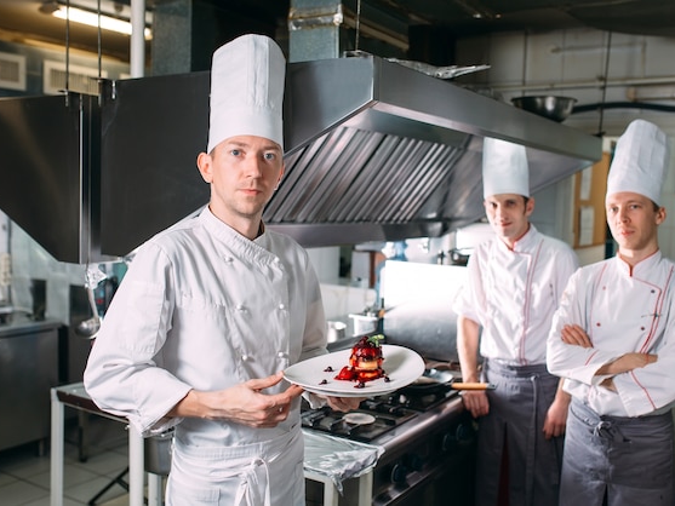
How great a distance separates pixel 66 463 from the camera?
15.5 ft

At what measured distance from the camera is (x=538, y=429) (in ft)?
9.82

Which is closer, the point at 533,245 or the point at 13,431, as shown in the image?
the point at 533,245

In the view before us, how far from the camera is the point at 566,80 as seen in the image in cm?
544

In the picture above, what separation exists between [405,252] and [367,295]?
0.53 meters

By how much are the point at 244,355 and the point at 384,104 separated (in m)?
0.78

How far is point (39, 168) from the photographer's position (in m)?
2.44

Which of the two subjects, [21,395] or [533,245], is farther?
[21,395]

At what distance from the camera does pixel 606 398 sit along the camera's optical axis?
2492 mm

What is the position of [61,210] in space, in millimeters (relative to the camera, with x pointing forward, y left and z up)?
(2389, 947, 147)

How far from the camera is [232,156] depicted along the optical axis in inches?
66.3

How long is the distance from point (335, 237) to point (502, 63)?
10.8 feet

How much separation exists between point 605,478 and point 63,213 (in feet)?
7.06

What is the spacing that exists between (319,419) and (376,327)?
4.16 feet

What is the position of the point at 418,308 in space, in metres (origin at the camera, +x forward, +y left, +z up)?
(3.73, -0.44, -0.30)

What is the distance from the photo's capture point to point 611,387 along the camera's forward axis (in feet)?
8.06

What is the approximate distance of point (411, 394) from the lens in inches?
117

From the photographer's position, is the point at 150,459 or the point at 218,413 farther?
the point at 150,459

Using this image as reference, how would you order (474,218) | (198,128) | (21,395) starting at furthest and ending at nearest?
(21,395), (474,218), (198,128)

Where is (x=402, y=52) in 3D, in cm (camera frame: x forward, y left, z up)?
(301, -28, 87)

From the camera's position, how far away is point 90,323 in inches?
120

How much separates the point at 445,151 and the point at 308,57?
102 centimetres

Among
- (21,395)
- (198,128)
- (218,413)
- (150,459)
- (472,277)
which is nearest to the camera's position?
(218,413)
